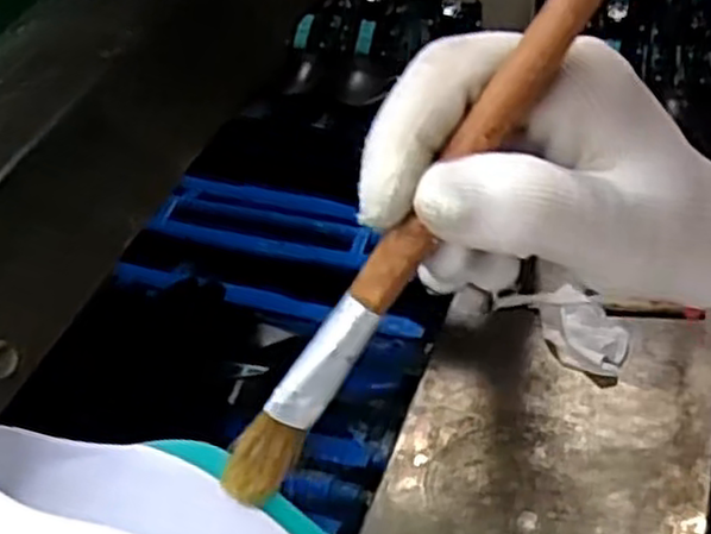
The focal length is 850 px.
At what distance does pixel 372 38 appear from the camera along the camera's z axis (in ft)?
3.10

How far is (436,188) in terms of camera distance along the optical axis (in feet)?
0.64

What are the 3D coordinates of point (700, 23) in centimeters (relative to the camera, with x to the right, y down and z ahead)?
(34.7, -24.4, 82.0)

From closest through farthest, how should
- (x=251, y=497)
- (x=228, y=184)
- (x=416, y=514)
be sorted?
(x=251, y=497)
(x=416, y=514)
(x=228, y=184)

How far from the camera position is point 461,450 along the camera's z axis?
64.8 cm

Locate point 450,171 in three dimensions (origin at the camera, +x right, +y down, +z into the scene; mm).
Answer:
(23, -22, 198)

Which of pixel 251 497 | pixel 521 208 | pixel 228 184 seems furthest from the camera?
pixel 228 184

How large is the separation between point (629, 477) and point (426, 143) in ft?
1.58

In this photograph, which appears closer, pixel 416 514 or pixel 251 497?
pixel 251 497

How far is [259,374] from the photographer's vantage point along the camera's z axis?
0.73 meters

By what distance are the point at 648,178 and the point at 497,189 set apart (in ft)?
0.16

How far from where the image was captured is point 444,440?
0.66 metres

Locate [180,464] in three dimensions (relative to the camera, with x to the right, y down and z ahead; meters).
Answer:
(-0.046, 0.053, 0.238)

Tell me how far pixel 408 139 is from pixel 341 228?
0.70 m

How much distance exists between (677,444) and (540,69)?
0.50m

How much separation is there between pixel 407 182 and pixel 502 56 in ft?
0.13

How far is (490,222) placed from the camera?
0.20 metres

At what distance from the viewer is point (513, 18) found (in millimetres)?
590

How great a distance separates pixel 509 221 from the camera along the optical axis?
195mm

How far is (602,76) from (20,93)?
9.62 inches

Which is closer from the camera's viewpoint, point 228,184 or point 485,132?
point 485,132

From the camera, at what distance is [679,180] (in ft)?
0.72

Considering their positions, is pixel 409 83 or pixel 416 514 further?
pixel 416 514
